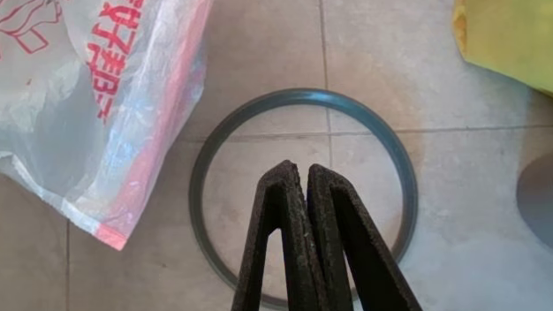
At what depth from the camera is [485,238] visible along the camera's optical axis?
0.639 meters

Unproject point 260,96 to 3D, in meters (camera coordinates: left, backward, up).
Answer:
(0.020, -0.666, 0.067)

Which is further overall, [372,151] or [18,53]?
[372,151]

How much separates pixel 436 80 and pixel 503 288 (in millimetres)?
247

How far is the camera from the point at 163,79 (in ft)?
1.282

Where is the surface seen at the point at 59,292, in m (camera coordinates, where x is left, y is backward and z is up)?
(0.243, -0.616, -0.152)

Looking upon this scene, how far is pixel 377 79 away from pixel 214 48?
0.636 feet

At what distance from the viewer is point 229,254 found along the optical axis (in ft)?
2.064

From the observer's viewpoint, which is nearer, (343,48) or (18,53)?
(18,53)

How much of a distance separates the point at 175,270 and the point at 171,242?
0.032 meters

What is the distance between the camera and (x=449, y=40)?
680mm

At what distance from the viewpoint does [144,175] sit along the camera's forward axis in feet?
1.333

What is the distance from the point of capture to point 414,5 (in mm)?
687

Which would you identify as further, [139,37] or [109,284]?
[109,284]

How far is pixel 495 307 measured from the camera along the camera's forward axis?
0.624 m

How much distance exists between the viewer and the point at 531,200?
61.6 cm

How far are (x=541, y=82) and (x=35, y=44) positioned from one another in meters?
0.486

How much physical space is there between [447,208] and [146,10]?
41.1 cm

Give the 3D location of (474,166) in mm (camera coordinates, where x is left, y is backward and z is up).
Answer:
(-224, -654, -13)

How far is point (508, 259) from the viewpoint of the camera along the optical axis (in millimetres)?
635

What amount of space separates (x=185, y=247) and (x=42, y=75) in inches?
11.47
